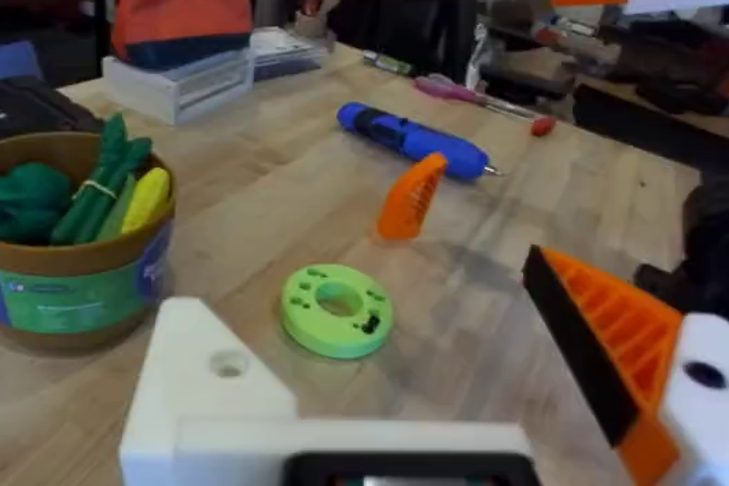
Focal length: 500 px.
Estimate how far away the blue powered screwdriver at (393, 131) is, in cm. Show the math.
Actual size ~ 22.0 cm
Opposite edges: (340, 108), (493, 174)
Size in the image = sqrt((493 - 340)**2 + (174 - 108)**2) = 167 px
Depth = focal length * actual size / size in the image = 500 * 22.0 / 167 = 65.9 cm
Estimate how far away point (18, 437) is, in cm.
28.3
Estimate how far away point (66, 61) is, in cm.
284.7
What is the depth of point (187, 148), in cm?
57.8
